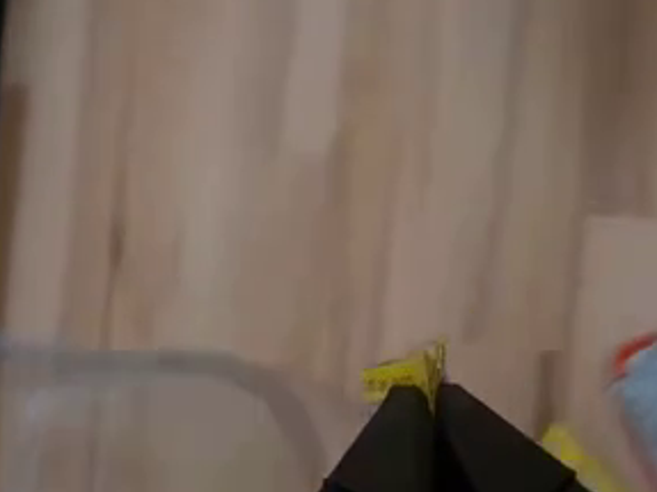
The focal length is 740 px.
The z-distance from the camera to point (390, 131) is 289 millimeters.
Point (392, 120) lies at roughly 290 millimeters from the camera.
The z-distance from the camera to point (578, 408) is 261 millimeters.
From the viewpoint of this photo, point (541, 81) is 278 millimeters away.
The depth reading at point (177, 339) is 301 millimeters.
